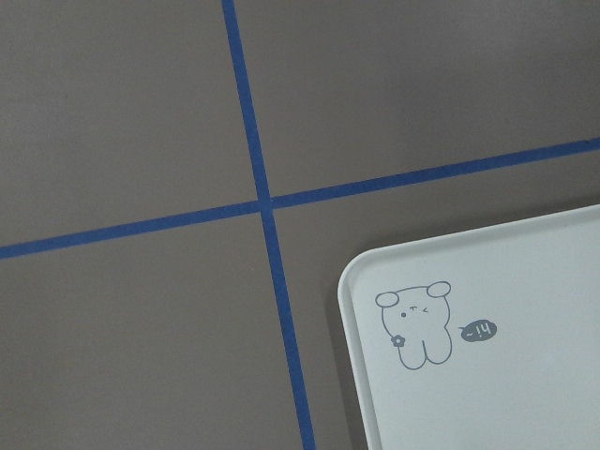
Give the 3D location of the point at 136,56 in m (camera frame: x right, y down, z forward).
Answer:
(-0.132, -0.137, 0.350)

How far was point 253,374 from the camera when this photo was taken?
13.22 inches

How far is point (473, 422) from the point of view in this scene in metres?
0.336

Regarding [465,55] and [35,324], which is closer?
[35,324]

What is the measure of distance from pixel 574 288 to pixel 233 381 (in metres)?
0.278

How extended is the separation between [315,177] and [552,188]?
0.192m

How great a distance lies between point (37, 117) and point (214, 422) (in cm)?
27.6

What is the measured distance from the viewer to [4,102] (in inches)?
13.57

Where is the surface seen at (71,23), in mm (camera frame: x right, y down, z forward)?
(-185, -165, 351)

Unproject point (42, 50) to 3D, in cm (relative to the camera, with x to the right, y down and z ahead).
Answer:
(-20.7, -14.3, 34.9)

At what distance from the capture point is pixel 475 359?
339 mm

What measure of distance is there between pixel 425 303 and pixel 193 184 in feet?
0.671

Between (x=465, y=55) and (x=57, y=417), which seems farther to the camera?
(x=465, y=55)

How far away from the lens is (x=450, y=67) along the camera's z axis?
35.7cm

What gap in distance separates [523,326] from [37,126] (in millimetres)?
414

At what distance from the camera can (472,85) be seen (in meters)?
0.357

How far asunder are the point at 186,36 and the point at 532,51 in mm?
285

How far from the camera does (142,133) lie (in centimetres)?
34.6

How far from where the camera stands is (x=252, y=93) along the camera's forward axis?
13.82 inches

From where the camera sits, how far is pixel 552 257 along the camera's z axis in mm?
347
